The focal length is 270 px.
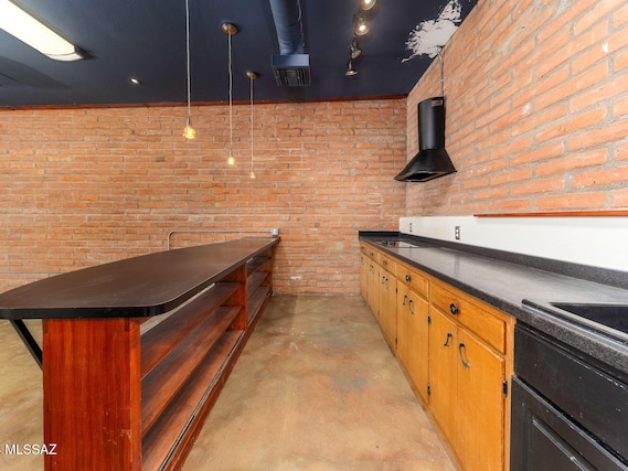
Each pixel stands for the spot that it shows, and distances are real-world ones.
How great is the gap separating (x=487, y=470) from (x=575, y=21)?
2087mm

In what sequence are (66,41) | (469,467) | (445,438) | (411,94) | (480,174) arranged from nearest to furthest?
(469,467) → (445,438) → (480,174) → (66,41) → (411,94)

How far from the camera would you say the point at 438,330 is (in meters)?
1.46

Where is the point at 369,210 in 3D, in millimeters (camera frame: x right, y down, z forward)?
(828, -380, 4080)

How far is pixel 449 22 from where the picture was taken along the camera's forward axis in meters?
2.40

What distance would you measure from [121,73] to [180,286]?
3.34 m

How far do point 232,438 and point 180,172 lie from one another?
12.2 feet

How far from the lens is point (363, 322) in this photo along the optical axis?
314 cm

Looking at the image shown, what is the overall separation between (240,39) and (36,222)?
4.19 metres

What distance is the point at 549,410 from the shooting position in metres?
0.76

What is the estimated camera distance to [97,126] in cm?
411

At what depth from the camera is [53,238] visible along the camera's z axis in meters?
4.14

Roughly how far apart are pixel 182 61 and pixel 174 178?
1718 mm

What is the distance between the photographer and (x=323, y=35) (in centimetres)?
253

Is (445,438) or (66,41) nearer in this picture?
(445,438)

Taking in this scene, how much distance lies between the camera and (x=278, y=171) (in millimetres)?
4097

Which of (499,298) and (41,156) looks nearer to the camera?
(499,298)

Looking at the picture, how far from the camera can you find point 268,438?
152 centimetres

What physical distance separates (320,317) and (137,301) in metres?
2.55

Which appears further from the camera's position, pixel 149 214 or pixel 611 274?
pixel 149 214

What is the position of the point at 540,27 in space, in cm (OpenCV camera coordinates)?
(130, -120, 157)

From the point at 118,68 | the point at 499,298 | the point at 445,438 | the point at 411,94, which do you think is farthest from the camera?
the point at 411,94

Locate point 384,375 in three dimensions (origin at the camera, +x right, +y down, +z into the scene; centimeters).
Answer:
(55, 108, 210)
